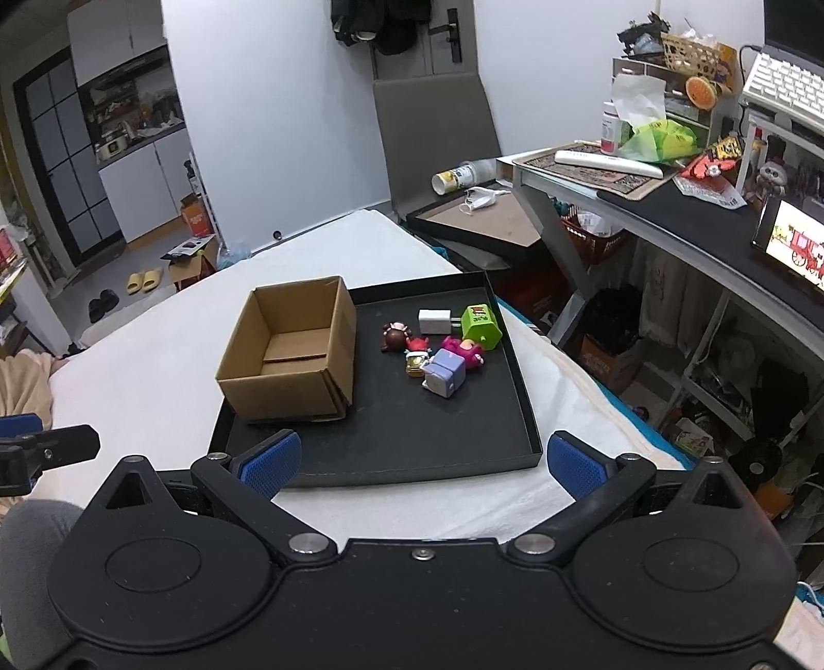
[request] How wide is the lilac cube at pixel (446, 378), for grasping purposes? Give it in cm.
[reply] 5.7 centimeters
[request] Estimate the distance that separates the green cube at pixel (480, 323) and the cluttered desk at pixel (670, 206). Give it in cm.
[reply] 30.1 centimeters
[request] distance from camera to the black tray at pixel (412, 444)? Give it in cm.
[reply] 45.7 centimeters
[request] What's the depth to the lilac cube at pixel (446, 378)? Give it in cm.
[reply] 47.3 centimeters
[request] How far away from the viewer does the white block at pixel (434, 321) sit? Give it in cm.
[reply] 56.5 centimeters
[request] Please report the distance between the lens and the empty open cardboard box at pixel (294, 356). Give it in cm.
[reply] 56.8 centimeters
